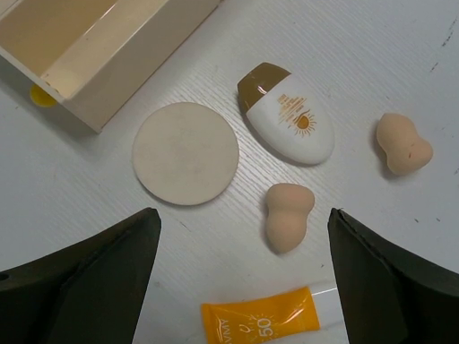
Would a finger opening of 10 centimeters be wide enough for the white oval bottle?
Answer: Yes
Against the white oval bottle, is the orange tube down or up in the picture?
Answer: Down
